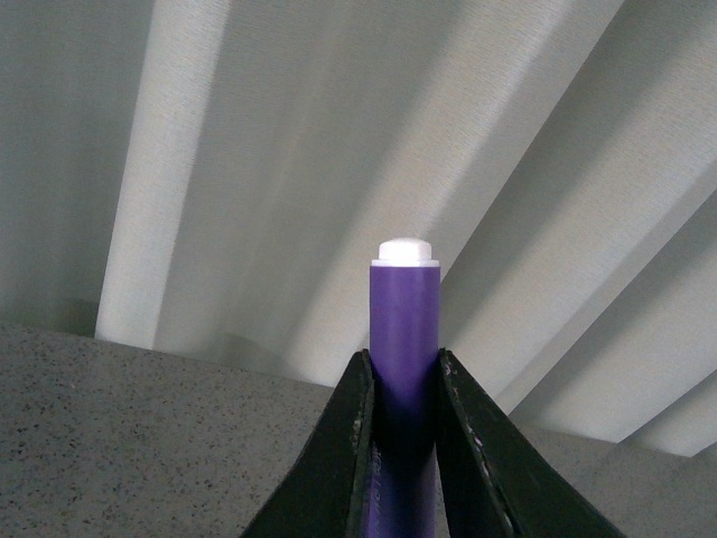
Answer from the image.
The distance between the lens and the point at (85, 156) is 29 cm.
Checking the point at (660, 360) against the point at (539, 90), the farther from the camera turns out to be the point at (660, 360).
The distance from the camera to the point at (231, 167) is 27 cm.
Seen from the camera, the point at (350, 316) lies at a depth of 35 cm.
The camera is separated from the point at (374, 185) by 32 cm.
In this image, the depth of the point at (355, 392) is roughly 8 cm.
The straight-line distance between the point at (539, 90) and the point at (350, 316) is 20 cm.
